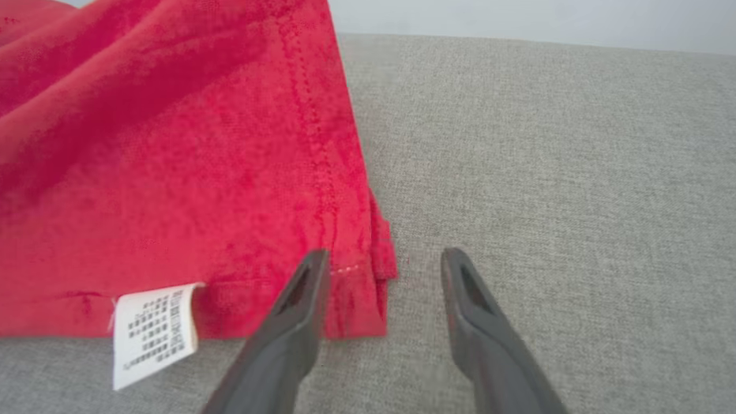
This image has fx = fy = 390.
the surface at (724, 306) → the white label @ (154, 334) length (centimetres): 18.0
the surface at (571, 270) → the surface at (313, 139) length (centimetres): 10.1
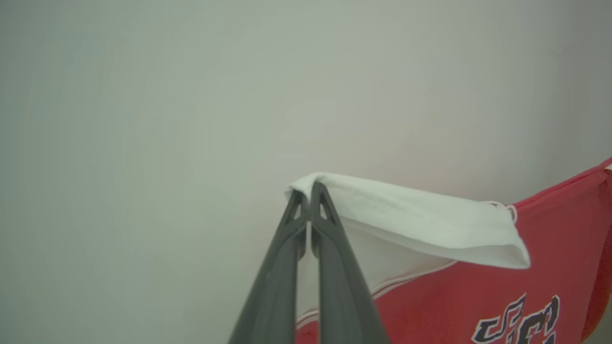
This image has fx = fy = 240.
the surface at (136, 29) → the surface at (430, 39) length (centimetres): 28.6
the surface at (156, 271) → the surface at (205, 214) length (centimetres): 8.0
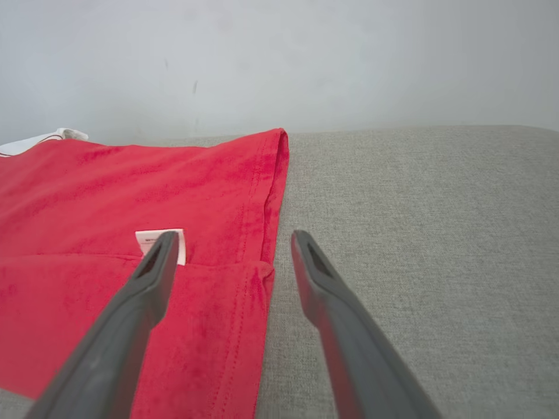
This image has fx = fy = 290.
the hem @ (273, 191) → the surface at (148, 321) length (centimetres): 16.0
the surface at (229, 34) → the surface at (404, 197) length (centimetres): 29.3
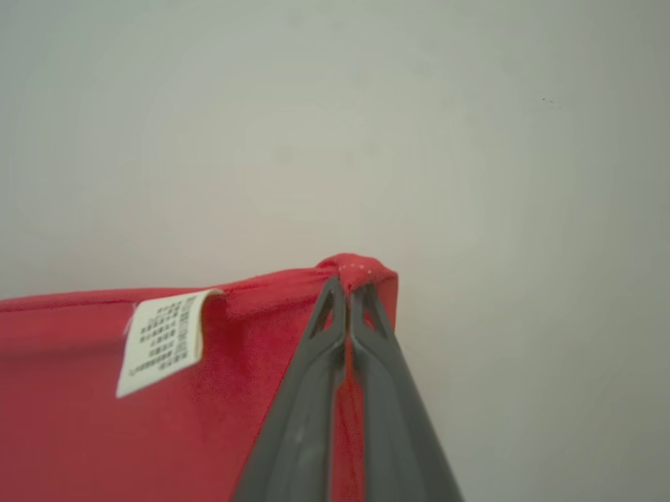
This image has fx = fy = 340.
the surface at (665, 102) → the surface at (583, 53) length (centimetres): 5.9
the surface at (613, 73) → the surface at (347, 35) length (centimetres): 16.8
